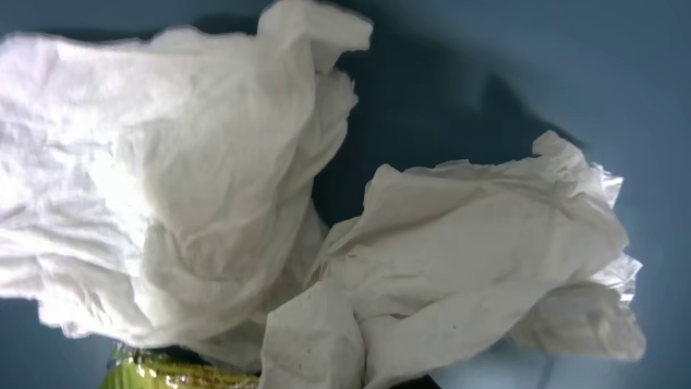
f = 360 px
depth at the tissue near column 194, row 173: 9.5 cm
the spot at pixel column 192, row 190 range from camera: 9.5 cm
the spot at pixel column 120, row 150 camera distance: 9.7 cm
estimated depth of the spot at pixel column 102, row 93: 9.9 cm
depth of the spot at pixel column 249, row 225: 9.8 cm
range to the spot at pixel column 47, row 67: 10.1 cm
